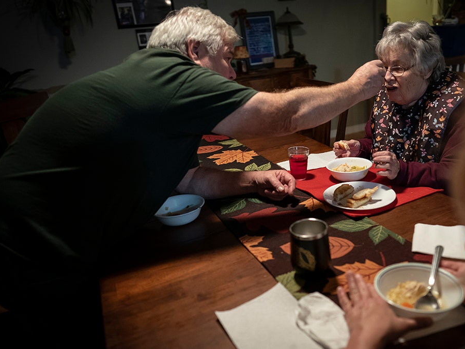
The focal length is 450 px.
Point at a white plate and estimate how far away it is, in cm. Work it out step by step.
Location: (375, 198)
Endpoints: (323, 194), (396, 195)
Span in the image = √((396 - 323)² + (195 - 194)²) = 73 px
True span ≈ 20.5 cm
Distance = focal length · true span / span in the image = 450 · 20.5 / 73 = 126.4 cm
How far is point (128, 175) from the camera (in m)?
1.106
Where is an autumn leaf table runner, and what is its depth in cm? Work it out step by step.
Location: (278, 216)
Endpoints: (200, 161), (425, 259)
Span in the image = √((425 - 200)² + (259 - 161)²) = 245 px
True span ≈ 61.7 cm
Distance = focal length · true span / span in the image = 450 · 61.7 / 245 = 113.3 cm
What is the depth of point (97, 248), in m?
1.094
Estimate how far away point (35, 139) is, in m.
1.085
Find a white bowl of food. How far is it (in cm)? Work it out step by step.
Location: (415, 287)
Endpoints: (373, 281), (463, 297)
Span in the image = √((463 - 373)² + (297 - 281)²) = 91 px
True span ≈ 16.9 cm
Distance = focal length · true span / span in the image = 450 · 16.9 / 91 = 83.6 cm
